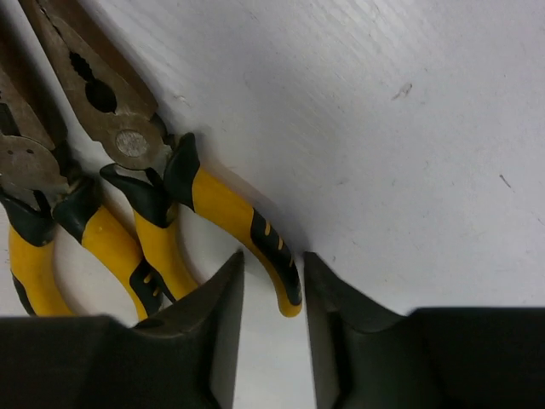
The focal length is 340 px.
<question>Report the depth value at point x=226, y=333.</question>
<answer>9.4 cm.</answer>
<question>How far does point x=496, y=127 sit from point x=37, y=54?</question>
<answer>14.8 cm.</answer>
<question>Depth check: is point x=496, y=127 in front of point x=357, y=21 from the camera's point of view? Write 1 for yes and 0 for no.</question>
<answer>0</answer>
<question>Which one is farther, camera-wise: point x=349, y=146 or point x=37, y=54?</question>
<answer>Point x=349, y=146.</answer>
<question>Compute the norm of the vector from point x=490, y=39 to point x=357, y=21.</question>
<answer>4.2 cm.</answer>
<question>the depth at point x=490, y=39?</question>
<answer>10.0 cm.</answer>
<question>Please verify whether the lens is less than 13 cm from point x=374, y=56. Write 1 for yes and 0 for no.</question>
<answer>1</answer>
